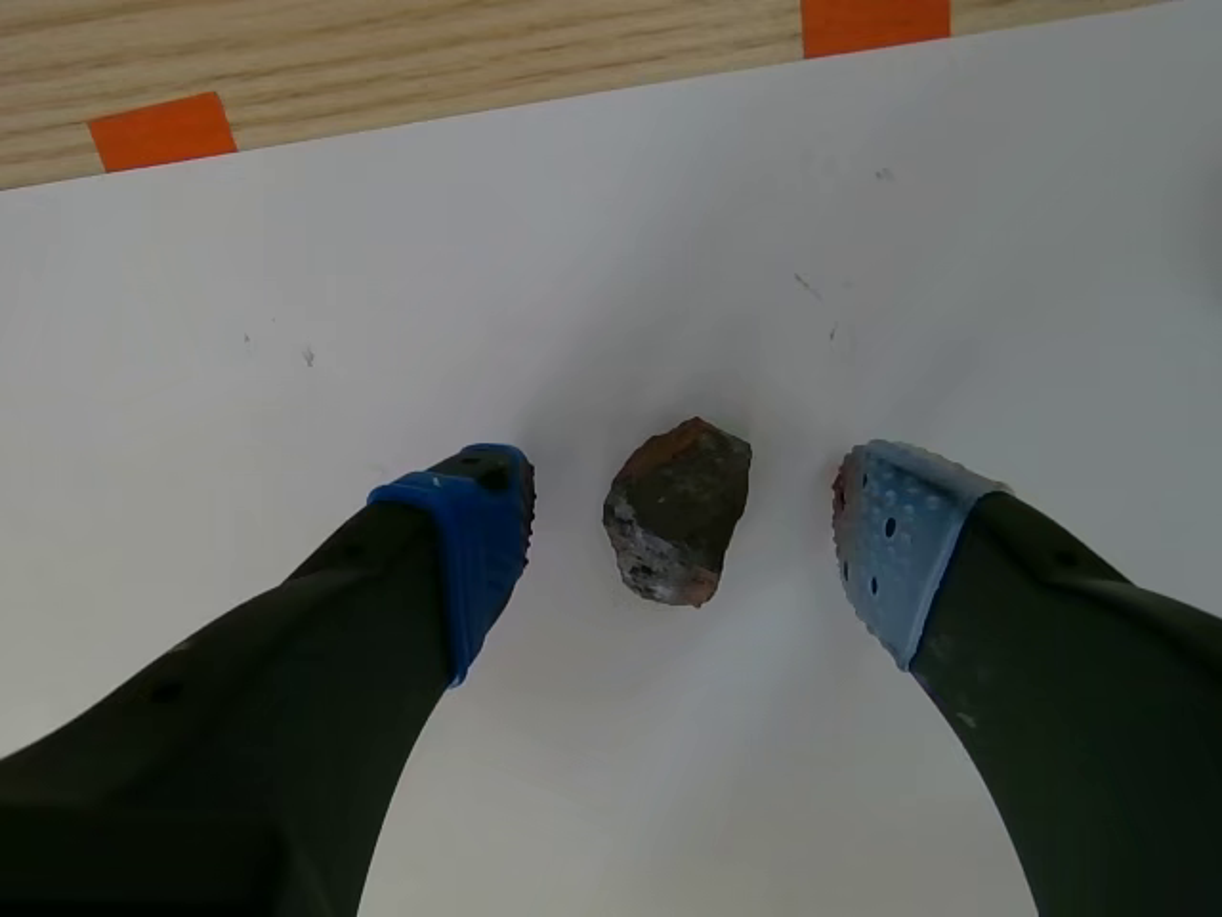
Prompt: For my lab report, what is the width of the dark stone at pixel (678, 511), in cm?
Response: Approximately 1.9 cm.

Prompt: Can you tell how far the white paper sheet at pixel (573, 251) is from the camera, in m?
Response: About 0.111 m from the camera.

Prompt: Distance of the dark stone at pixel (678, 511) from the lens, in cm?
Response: About 10.6 cm from the camera.

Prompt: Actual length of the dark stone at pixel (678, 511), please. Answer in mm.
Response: Approximately 28 mm.

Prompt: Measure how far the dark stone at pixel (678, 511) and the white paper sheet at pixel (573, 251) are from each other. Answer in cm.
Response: Approximately 4.1 cm.

